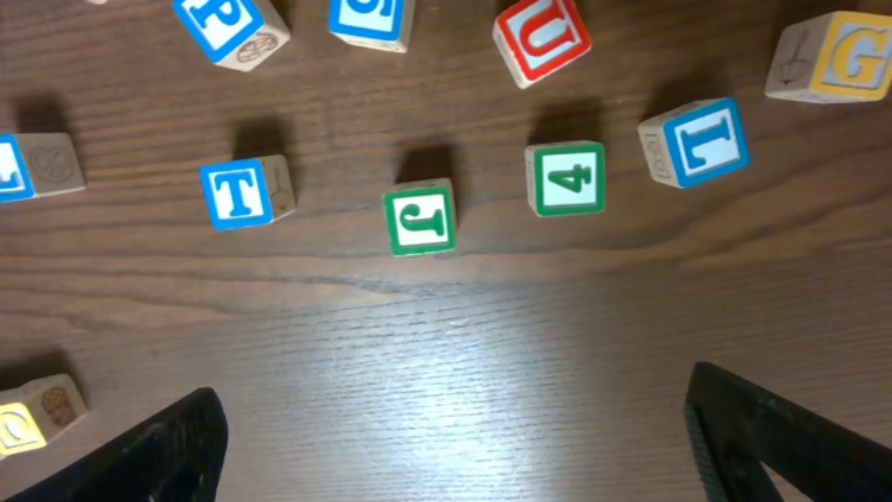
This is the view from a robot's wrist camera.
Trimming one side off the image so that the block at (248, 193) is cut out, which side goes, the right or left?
left
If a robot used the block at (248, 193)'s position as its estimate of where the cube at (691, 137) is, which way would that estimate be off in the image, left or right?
left
